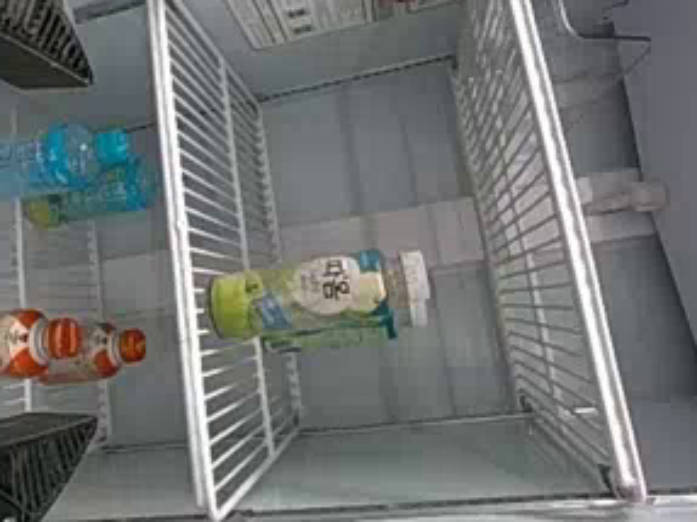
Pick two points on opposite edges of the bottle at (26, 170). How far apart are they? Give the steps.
True span ~ 5.1 cm
Edge pixels: (22, 142), (30, 195)
Apparent span = sqrt((30 - 22)**2 + (195 - 142)**2) = 54 px
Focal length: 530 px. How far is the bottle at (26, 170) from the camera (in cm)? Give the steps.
Depth = focal length * true span / apparent span = 530 * 5.1 / 54 = 50.1 cm
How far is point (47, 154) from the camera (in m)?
0.485
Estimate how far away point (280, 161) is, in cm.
76.2
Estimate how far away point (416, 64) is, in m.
0.712
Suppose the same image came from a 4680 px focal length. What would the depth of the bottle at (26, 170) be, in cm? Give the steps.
Depth = focal length * true span / apparent span = 4680 * 5.1 / 54 = 442.0 cm
